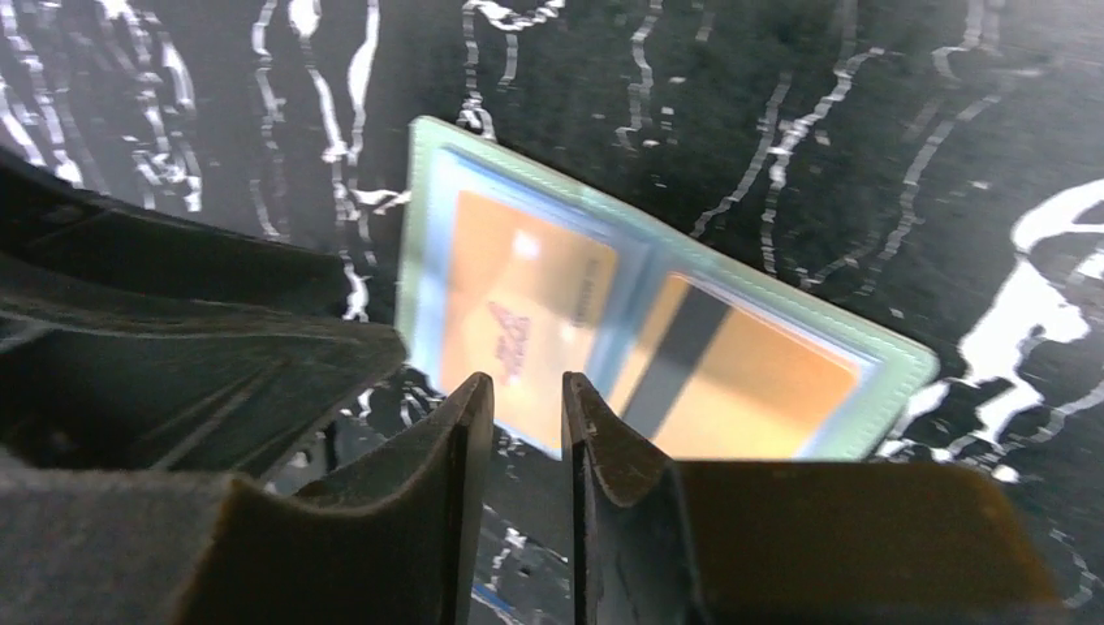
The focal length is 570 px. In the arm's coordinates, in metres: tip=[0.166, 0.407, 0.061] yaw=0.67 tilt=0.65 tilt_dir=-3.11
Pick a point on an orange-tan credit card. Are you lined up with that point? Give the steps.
Orange-tan credit card: at (530, 274)
Where the gripper would land if lowered straight down: (588, 324)
Error right in the picture: about -0.021 m
Error up in the picture: about 0.013 m
Picture right, in the arm's axes = (cos(yaw), sin(yaw)) = (cos(0.67), sin(0.67)) = (0.784, 0.621)
Picture up, in the arm's axes = (-sin(yaw), cos(yaw)) = (-0.621, 0.784)
Move = error right * picture right + error up * picture up = -0.021 * (0.784, 0.621) + 0.013 * (-0.621, 0.784) = (-0.025, -0.003) m
Goal = tip + move = (0.166, 0.407) + (-0.025, -0.003) = (0.141, 0.404) m
Length of the move = sqrt((-0.025)^2 + (-0.003)^2) = 0.025 m
Lined up (within 0.02 m)? 0.025 >= 0.02, so no
